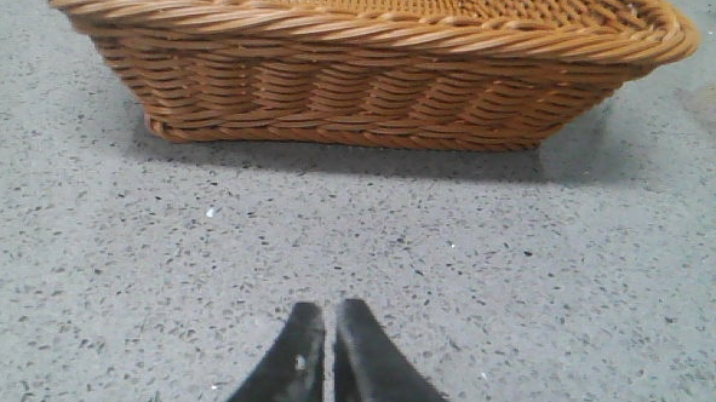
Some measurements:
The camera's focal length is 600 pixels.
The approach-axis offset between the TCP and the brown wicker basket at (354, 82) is 127mm.
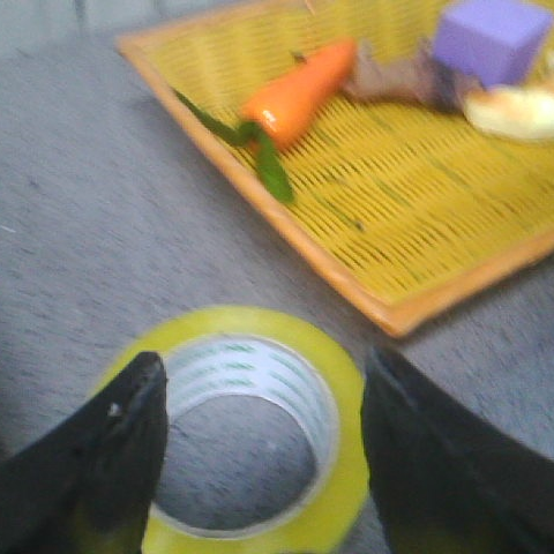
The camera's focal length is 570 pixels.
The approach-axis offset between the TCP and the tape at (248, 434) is 122mm.
